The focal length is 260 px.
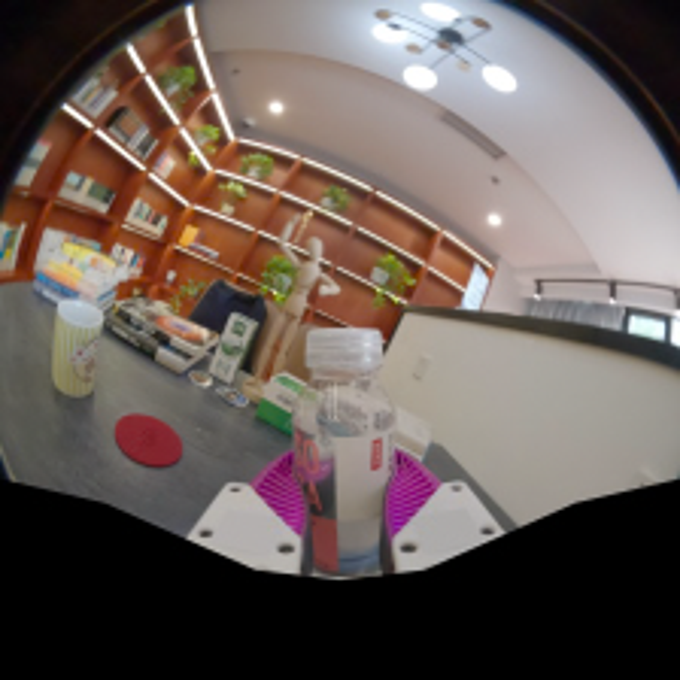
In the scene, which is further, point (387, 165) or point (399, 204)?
point (399, 204)

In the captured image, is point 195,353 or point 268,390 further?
point 195,353

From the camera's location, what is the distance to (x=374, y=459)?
98 millimetres

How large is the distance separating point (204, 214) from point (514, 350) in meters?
2.84

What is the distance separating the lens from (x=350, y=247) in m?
2.52

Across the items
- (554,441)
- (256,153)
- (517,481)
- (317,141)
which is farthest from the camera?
(256,153)

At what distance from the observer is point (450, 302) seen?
2.77m

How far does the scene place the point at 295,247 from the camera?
2418 millimetres

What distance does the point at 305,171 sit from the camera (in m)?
2.33

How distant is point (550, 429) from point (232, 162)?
3187mm

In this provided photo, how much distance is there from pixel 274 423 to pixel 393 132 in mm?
2152

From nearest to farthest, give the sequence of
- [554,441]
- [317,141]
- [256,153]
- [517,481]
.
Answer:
[554,441] < [517,481] < [317,141] < [256,153]

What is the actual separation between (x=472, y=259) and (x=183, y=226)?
3.16m

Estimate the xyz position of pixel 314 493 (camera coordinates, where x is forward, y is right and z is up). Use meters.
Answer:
(0.096, -0.011, -0.064)

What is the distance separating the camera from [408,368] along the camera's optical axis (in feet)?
3.84

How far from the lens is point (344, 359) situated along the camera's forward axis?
0.335ft

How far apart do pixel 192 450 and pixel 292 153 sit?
108.70 inches

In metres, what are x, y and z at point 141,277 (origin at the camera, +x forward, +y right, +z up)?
(2.014, -1.993, 0.604)

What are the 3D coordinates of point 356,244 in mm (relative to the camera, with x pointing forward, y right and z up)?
(2524, 149, 936)

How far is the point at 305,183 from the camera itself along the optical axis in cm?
235.1

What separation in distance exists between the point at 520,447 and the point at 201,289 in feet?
8.92

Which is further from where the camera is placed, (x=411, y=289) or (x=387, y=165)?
(x=411, y=289)

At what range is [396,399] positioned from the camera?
3.782 ft
